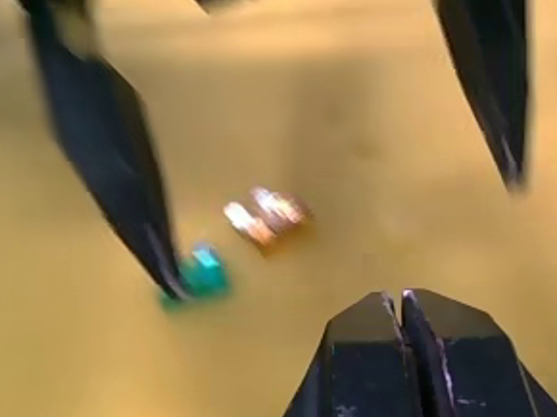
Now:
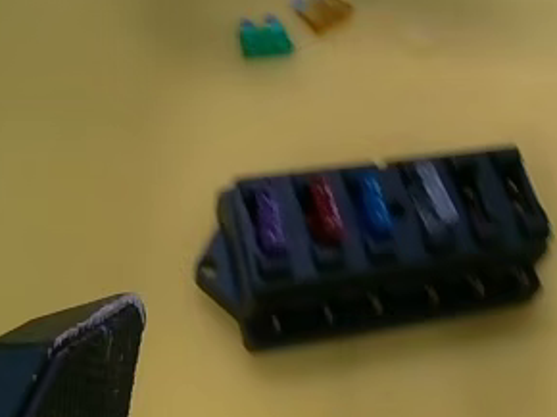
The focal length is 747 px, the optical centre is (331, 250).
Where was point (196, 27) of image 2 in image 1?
[109, 281]
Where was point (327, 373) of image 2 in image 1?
out of view
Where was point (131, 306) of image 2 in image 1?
on the gripper
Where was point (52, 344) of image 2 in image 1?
on the gripper
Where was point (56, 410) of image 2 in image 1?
on the gripper
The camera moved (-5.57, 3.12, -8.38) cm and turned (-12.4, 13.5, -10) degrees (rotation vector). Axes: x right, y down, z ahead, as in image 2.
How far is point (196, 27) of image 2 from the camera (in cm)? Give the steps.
Match in image 1: (109, 281)
Lens distortion: small
Corrected for the turn = (109, 281) rotated by (12.4, -13.5, 10) degrees = (-96, 51)
Parallax in x = -96 - 196 = -292 px
Pixels from centre = -96 - 331 = -427 px
Depth = (focal length × move right - pixels from centre × move ahead) / parallax = (747 × (-5.57) - (-427) × (-8.38)) / (-292) = (-4160.79 - 3578.26) / (-292) = -7739.05 / (-292) = 26.5 cm
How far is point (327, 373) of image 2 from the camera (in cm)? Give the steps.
Match in image 1: out of view, so can't triangulate
Estimated depth ≈ 21.4 cm
